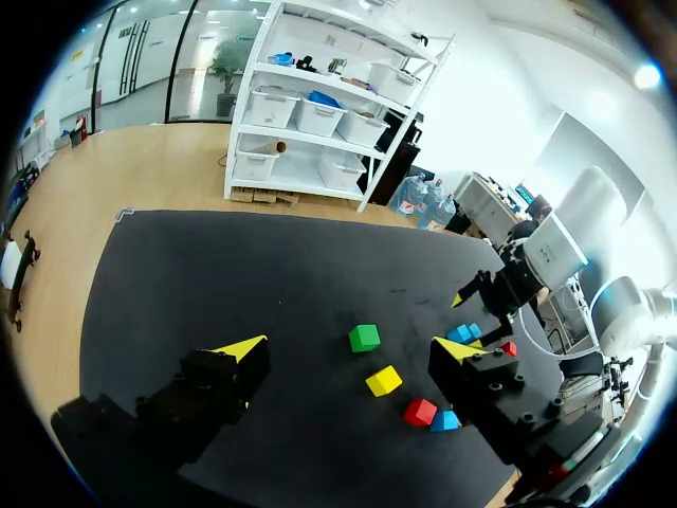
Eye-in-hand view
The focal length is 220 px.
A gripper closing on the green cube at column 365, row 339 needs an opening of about 3.9 cm.
